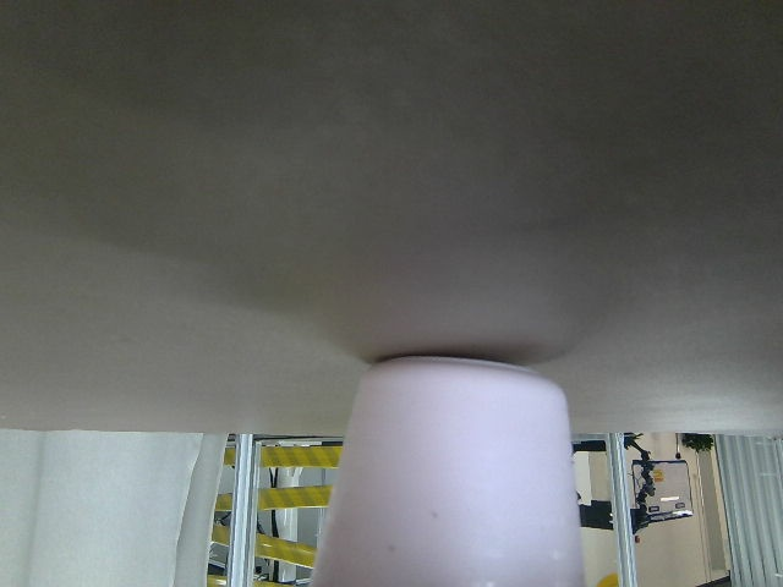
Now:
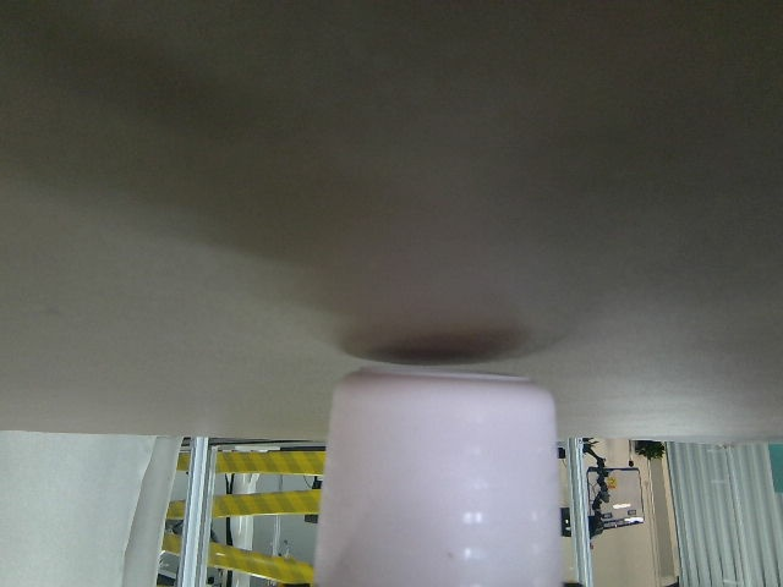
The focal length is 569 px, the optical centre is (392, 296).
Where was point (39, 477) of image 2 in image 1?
[96, 472]
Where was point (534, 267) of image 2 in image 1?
[531, 290]
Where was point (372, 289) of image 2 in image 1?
[395, 309]
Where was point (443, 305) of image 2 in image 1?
[459, 320]
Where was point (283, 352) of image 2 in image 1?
[321, 359]
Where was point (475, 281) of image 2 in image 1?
[483, 302]
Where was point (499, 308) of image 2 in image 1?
[509, 321]
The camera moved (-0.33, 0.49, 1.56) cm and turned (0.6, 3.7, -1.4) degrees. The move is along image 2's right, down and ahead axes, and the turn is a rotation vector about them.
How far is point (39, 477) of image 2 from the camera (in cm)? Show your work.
Same point in image 1: (96, 472)
Lens distortion: small
With the camera's turn undone = (96, 472) rotated by (-0.6, -3.7, 1.4) degrees = (42, 477)
Disparity in x = 42 - 39 = 3 px, too small to triangulate
Depth by eye: about 110.3 cm
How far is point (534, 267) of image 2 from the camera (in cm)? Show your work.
Same point in image 1: (531, 290)
Lens distortion: small
With the camera's turn undone = (531, 290) rotated by (-0.6, -3.7, 1.4) degrees = (493, 299)
Disparity in x = 493 - 534 = -41 px
Pixels from centre = 493 - 392 = 101 px
Depth = (focal length * move right - pixels from centre * move ahead) / disparity = (569 * (-0.33) - 101 * 1.56) / (-41) = (-187.77 - 157.56) / (-41) = -345.33 / (-41) = 8.4 cm
